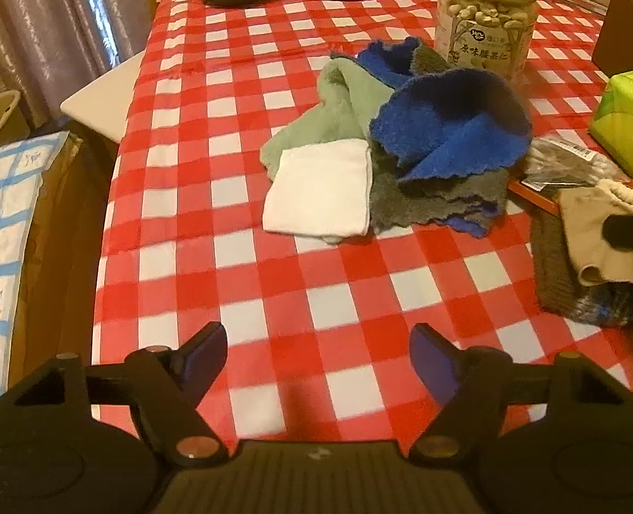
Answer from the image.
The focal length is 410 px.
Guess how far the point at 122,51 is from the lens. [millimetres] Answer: Estimated at 1387 millimetres.
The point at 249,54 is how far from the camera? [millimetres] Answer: 414 millimetres or so.
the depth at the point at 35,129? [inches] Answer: Estimated at 60.0 inches.
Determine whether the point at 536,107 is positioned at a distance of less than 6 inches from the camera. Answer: No.
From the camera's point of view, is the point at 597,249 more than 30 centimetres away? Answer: No.
